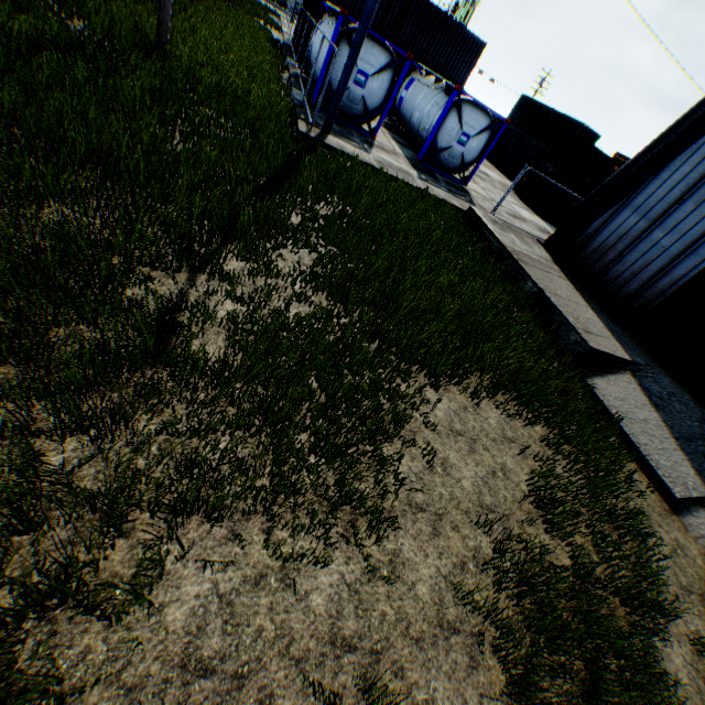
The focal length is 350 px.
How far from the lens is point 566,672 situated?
118 inches

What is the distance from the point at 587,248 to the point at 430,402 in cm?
1030

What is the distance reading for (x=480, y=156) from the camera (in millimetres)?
16391

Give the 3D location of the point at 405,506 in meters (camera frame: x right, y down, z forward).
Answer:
(0.55, 1.58, 3.62)

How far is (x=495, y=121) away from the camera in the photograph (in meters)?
32.4

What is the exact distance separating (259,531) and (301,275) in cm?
347

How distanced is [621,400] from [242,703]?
26.7 feet

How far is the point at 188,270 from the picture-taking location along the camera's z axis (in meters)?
4.59

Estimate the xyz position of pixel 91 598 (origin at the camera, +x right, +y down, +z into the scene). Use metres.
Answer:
(-1.61, 1.52, 2.18)

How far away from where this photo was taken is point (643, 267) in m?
10.0

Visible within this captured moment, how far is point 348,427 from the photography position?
3.81 m

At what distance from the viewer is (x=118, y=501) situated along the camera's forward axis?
248 cm

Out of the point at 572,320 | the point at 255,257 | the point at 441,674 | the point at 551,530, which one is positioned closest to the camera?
the point at 441,674

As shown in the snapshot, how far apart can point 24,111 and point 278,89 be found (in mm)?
9829

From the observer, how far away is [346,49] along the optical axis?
12836 millimetres

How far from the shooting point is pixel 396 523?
3.44 metres

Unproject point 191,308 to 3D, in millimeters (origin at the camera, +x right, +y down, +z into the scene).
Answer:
(-1797, -485, 3926)

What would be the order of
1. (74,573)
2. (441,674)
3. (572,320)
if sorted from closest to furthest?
(74,573) < (441,674) < (572,320)

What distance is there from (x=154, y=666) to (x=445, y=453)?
3334mm

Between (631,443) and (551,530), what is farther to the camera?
(631,443)

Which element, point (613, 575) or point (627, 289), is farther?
point (627, 289)

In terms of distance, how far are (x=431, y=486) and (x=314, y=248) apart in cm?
425

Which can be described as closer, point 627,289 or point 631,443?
point 631,443
